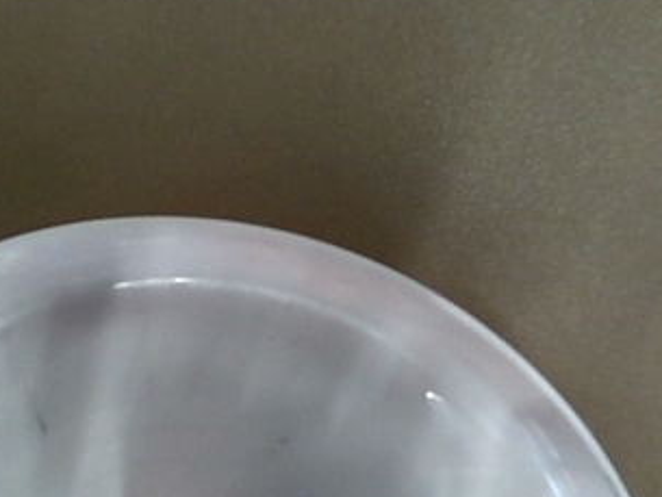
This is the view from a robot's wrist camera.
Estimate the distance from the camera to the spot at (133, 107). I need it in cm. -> 16.0cm
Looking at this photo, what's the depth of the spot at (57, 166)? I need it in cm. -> 16.1cm
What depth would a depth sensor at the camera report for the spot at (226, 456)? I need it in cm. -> 16.2cm
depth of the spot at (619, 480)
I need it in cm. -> 16.4cm
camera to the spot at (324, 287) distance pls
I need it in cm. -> 15.4cm
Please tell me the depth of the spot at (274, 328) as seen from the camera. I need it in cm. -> 15.8cm
